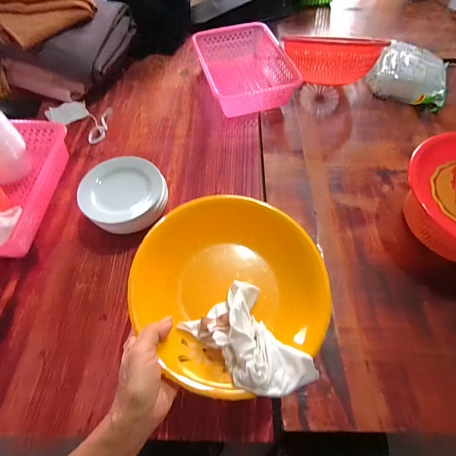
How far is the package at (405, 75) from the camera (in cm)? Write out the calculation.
Opposite edges: (365, 76), (446, 97)
True size ≈ 22.7 cm
Size in the image = √((446 - 365)² + (97 - 76)²) = 84 px
Focal length ≈ 270 px
Depth = focal length · true size / size in the image = 270 · 22.7 / 84 = 73.0 cm
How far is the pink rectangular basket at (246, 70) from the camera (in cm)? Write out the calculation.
Opposite edges: (234, 25), (265, 110)
True size ≈ 24.2 cm
Size in the image = √((265 - 234)² + (110 - 25)²) = 90 px
Depth = focal length · true size / size in the image = 270 · 24.2 / 90 = 72.6 cm
